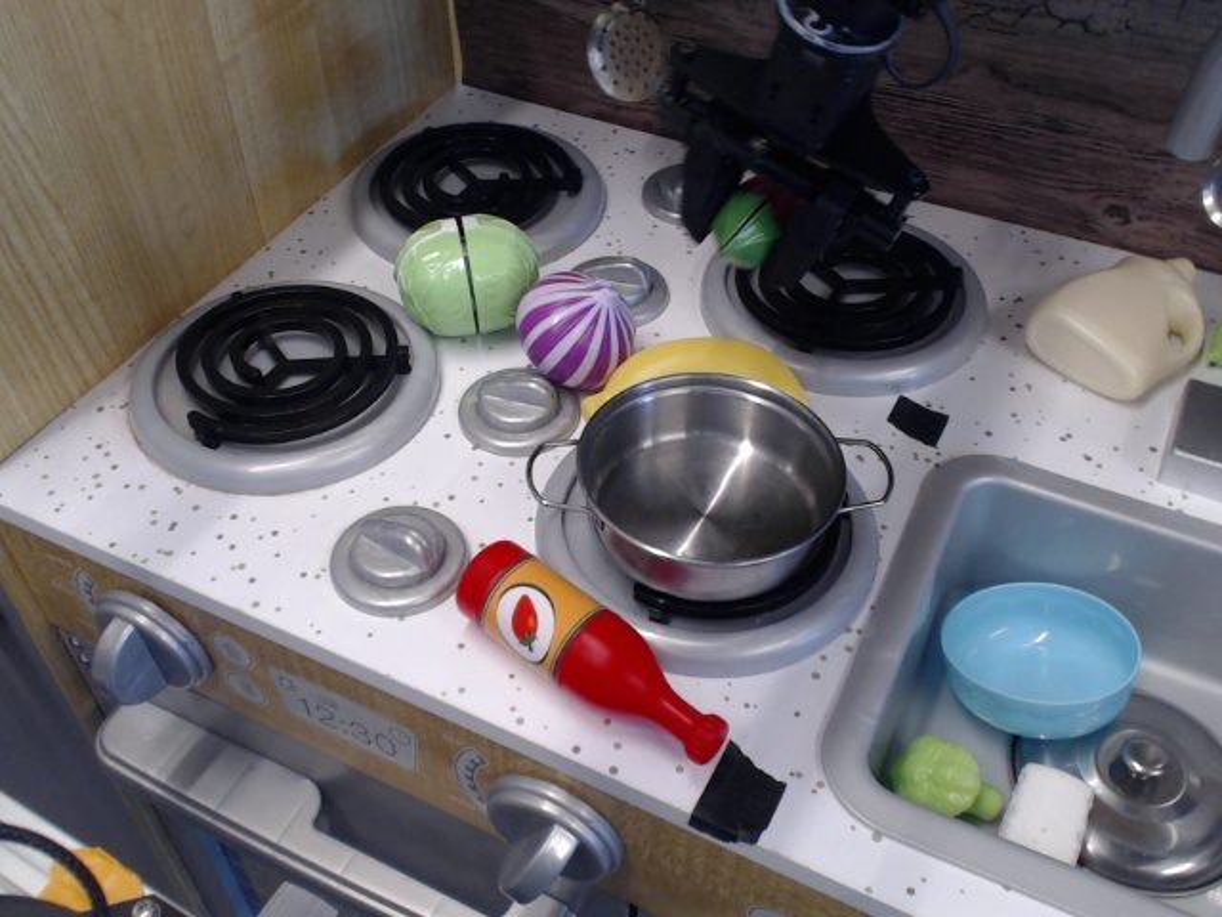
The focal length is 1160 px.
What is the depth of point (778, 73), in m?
0.382
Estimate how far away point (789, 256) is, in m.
0.432
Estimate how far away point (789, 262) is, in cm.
43.5
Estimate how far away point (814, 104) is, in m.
0.383
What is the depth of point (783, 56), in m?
0.376
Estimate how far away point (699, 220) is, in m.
0.446
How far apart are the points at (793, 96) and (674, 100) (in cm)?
5.5
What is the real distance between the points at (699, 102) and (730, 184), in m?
0.040
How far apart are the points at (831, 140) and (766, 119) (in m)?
0.024
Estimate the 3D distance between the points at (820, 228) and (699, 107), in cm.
6.3
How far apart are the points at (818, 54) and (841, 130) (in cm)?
4.8
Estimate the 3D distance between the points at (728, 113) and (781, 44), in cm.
4.4
